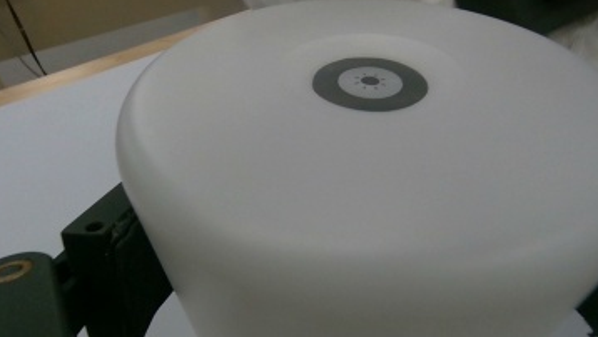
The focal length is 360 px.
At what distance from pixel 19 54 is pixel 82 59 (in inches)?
7.58

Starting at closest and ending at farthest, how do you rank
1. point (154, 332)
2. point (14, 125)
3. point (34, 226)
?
1. point (154, 332)
2. point (34, 226)
3. point (14, 125)

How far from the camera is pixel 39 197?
248 millimetres

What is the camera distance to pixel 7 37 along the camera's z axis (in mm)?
1282

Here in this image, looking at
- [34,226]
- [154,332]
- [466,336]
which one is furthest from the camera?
[34,226]

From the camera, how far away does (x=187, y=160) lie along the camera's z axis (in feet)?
0.202

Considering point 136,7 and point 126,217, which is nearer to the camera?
point 126,217

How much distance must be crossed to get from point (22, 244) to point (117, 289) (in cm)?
19.0

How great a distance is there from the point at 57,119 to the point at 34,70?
134.1 centimetres

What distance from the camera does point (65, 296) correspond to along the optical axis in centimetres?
7.1

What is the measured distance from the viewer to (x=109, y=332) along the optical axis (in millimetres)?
81

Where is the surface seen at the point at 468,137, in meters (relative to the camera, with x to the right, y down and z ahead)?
(0.029, -0.005, 0.062)

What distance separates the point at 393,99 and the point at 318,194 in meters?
0.027

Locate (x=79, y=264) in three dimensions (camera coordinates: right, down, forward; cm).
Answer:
(-4.5, 2.0, 7.5)

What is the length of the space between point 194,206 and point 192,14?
1.723 meters

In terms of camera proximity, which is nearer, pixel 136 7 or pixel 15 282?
pixel 15 282

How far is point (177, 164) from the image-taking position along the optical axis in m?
0.061

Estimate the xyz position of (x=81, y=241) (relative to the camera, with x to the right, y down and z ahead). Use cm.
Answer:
(-4.3, 1.4, 7.3)

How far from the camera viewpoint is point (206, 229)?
5.4cm

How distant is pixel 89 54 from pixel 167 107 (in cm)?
162.1

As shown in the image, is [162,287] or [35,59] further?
[35,59]

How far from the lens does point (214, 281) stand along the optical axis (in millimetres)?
57

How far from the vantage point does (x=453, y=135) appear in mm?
62
